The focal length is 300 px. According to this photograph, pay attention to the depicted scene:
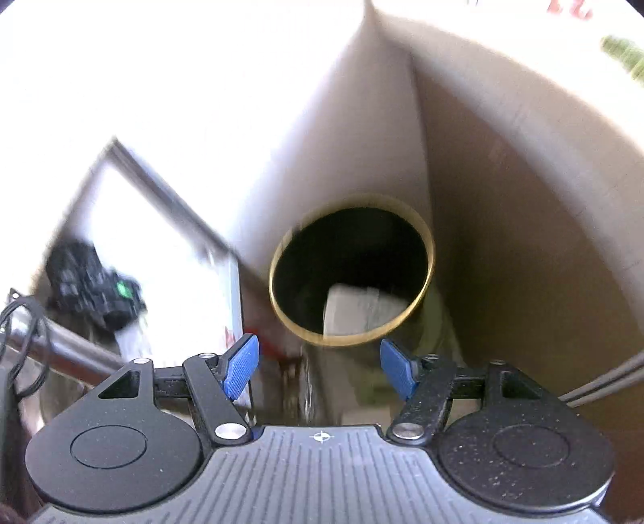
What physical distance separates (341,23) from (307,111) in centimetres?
12.6

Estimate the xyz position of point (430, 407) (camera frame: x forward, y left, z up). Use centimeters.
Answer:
(6.6, -2.6, -3.3)

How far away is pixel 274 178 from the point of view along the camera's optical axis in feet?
1.379

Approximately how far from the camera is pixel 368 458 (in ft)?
0.163

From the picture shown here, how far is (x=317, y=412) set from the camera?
2.086 feet

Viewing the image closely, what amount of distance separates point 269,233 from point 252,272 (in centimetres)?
11.3

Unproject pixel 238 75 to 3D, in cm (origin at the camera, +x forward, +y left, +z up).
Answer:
(28.7, 10.2, 23.3)

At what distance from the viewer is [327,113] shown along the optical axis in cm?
34.6

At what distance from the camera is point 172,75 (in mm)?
264

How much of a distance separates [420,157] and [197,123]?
0.318 m

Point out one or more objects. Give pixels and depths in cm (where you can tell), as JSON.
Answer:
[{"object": "bin", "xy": [428, 250]}, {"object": "green light", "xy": [124, 290], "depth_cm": 53.5}, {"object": "metal rail", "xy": [72, 350]}, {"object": "tall cardboard panel", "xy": [503, 181]}]

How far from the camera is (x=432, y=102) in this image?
282 millimetres

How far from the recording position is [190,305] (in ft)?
1.756

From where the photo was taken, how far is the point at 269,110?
33.2 centimetres

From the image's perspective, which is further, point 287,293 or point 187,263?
point 187,263

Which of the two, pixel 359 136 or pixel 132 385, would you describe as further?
pixel 359 136

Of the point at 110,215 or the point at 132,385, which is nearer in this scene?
the point at 132,385

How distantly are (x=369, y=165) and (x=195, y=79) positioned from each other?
273 mm
